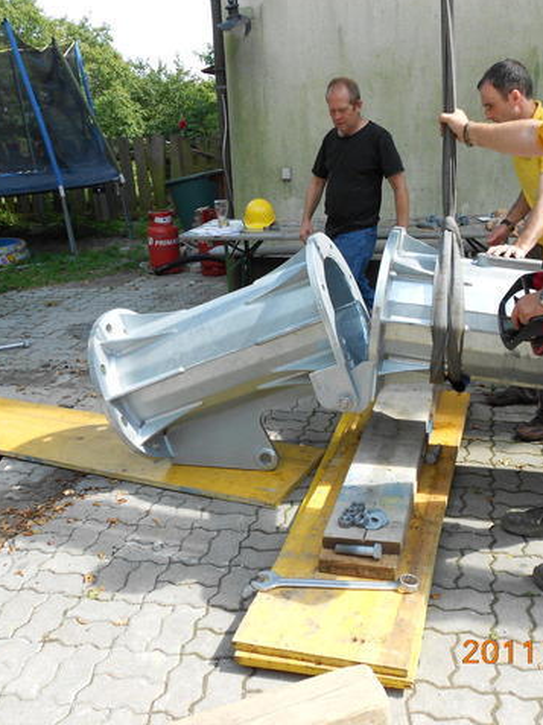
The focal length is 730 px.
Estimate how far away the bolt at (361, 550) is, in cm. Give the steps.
Endpoints: (334, 552), (383, 551)
Actual size: about 15.7 cm
Apparent size = sqrt((383 - 334)^2 + (552 - 551)^2) = 49 px
Depth = focal length * actual size / apparent size = 730 * 15.7 / 49 = 233.9 cm
